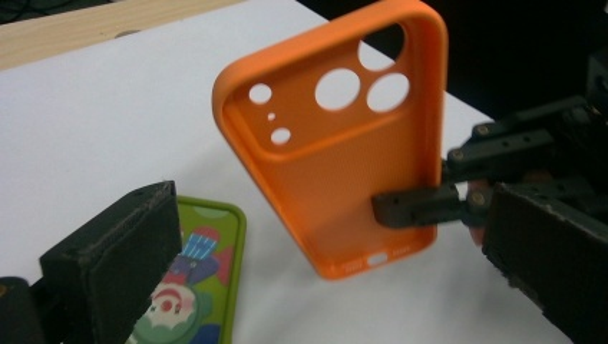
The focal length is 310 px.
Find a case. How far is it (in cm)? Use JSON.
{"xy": [337, 151], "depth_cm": 12.9}
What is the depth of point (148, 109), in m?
0.275
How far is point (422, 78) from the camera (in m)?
0.112
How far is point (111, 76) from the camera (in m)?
0.286
